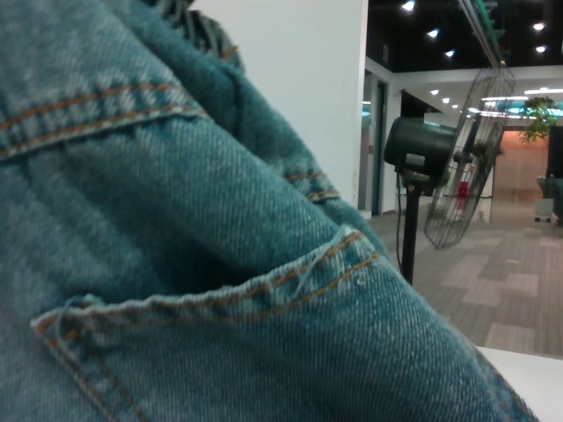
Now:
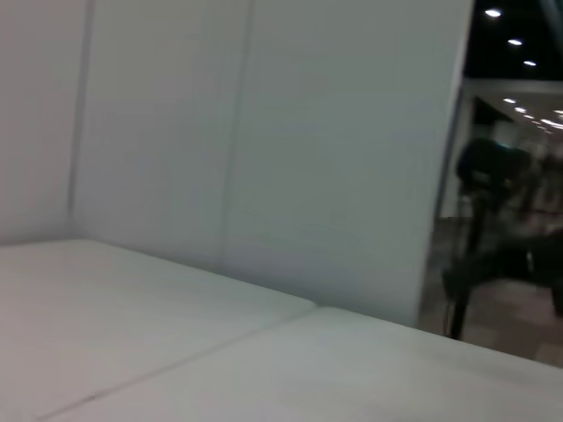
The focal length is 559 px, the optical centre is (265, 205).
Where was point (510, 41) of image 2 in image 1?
[427, 34]
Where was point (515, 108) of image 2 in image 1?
[441, 100]
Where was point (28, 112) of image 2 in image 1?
out of view
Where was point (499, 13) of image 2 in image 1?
[413, 6]
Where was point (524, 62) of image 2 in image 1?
[443, 53]
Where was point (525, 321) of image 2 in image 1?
[473, 305]
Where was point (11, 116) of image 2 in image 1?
out of view
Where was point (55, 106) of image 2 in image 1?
out of view
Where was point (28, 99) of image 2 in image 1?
out of view
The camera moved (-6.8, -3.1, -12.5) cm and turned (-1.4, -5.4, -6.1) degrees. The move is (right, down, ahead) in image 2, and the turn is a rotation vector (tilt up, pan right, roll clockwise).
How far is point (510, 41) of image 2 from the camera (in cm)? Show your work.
In image 1: (427, 34)
Lens distortion: small
Corrected for the turn = (427, 34) rotated by (1.4, 5.4, 6.1) degrees = (506, 35)
Parallax in y = 35 − 41 = -6 px, too small to triangulate
Depth ≈ 515.7 cm
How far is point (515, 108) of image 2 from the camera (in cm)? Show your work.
In image 1: (441, 100)
Lens distortion: small
Corrected for the turn = (441, 100) rotated by (1.4, 5.4, 6.1) degrees = (513, 105)
Parallax in y = 105 − 108 = -3 px, too small to triangulate
Depth ≈ 496.6 cm
